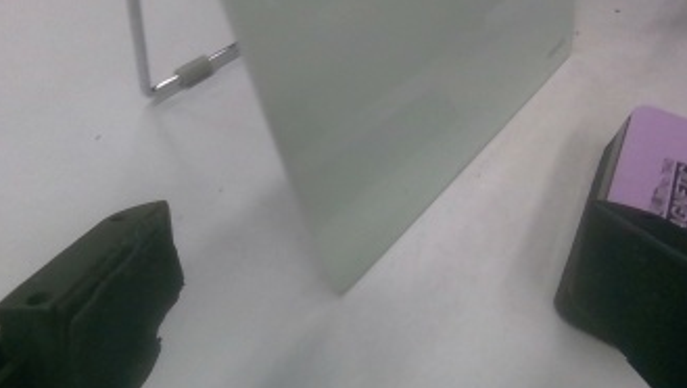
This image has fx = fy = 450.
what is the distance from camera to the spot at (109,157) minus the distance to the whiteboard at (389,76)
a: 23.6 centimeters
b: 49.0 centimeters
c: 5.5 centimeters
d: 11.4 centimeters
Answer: c
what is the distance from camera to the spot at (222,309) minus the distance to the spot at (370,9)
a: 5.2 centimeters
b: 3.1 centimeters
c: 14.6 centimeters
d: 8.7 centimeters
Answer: b
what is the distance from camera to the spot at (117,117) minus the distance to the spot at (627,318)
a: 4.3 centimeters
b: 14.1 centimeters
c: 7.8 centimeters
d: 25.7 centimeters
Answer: b
